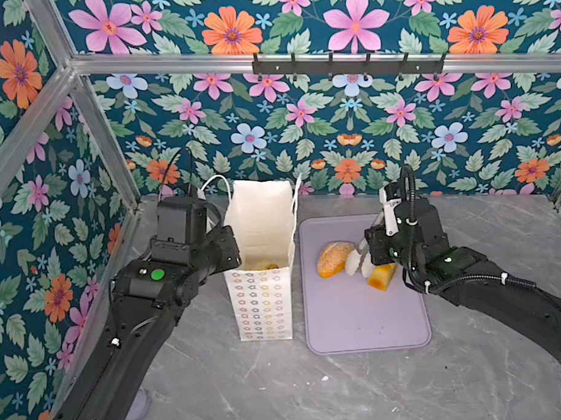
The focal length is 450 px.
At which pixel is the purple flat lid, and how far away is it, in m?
(141, 406), 0.862 m
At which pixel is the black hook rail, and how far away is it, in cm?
(293, 66), 93.1 cm
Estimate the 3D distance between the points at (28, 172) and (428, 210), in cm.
76.0
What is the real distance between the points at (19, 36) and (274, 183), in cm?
54.0
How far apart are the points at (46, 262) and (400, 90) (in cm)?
84.5
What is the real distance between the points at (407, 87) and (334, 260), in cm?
42.7
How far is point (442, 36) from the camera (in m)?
0.92
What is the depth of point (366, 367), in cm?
92.9
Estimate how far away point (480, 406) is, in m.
0.88
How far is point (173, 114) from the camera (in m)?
1.06
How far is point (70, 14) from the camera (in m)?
0.89
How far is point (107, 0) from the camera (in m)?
0.86
